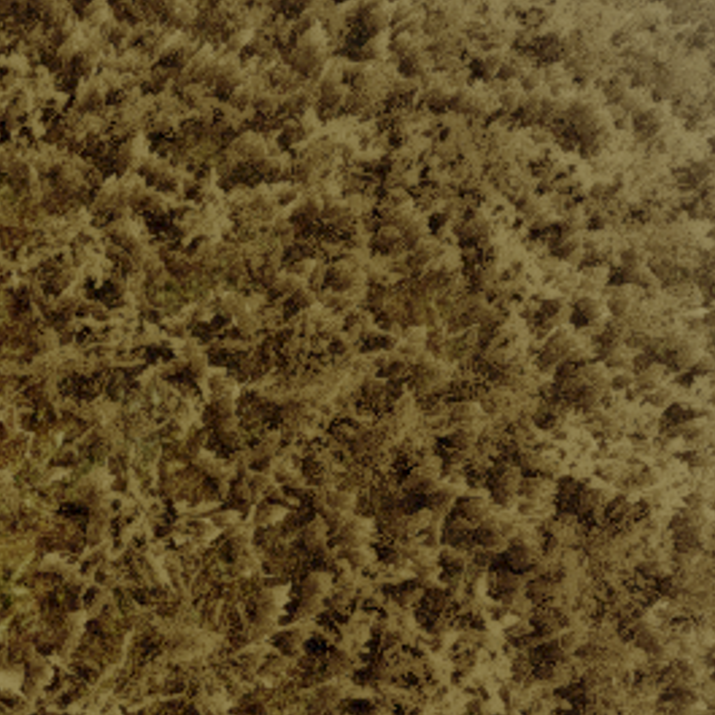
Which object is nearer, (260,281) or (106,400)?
(106,400)

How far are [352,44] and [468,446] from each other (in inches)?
121

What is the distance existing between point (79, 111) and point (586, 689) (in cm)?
455

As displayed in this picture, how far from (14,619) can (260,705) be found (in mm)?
1289

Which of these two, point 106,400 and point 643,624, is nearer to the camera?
point 106,400

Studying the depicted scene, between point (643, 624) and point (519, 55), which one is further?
point (519, 55)

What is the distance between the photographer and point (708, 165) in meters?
7.54

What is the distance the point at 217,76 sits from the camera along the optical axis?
5476 millimetres

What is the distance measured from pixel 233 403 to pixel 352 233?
1.43m

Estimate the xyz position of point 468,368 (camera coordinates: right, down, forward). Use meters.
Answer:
(0.77, 0.03, 6.01)

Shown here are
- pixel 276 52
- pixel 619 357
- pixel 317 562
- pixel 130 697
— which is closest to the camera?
pixel 130 697

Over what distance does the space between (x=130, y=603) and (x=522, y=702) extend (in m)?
2.25

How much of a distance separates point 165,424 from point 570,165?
3942 millimetres

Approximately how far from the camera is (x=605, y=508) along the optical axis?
6179 mm

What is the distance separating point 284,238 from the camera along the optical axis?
5.55m

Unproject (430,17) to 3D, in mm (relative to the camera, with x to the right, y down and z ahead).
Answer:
(553, -2598, 6183)

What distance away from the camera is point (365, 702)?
17.0ft

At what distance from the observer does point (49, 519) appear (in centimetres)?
466

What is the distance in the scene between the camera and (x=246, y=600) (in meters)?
5.02

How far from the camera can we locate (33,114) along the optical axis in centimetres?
484

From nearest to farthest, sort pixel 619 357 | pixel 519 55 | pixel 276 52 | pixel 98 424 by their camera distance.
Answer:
pixel 98 424, pixel 276 52, pixel 619 357, pixel 519 55

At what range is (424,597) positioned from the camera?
5.48m

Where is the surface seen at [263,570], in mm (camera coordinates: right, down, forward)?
(-478, 1070, 5095)
